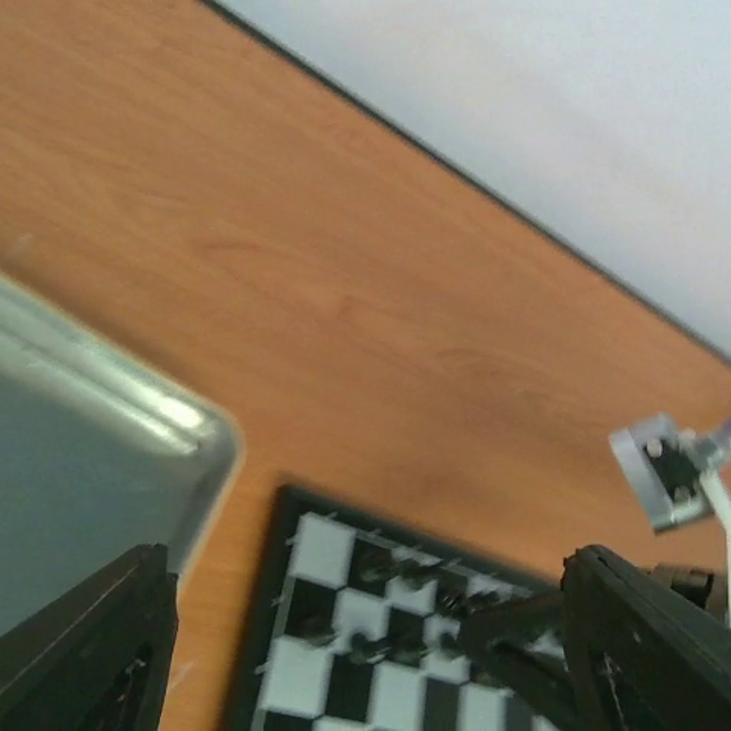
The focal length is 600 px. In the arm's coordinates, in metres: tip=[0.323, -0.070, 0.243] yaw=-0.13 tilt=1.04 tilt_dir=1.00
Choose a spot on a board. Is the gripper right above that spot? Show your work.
Board: at (337, 609)
Where the gripper would land: (71, 634)
Offset right in the picture ≈ 0.128 m
Offset up in the picture ≈ 0.015 m
Picture right, in the arm's axes = (cos(yaw), sin(yaw)) = (cos(-0.13), sin(-0.13)) = (0.992, -0.130)
Picture up, in the arm's axes = (-sin(yaw), cos(yaw)) = (0.130, 0.992)
Move = offset right × picture right + offset up × picture up = 0.128 × (0.992, -0.130) + 0.015 × (0.130, 0.992) = (0.129, -0.002) m
Goal = tip + move = (0.323, -0.070) + (0.129, -0.002) = (0.452, -0.072) m
Distance to move = √(0.129² + (-0.002)²) = 0.129 m
Lined up (within 0.02 m)? 0.129 ≥ 0.02, so no
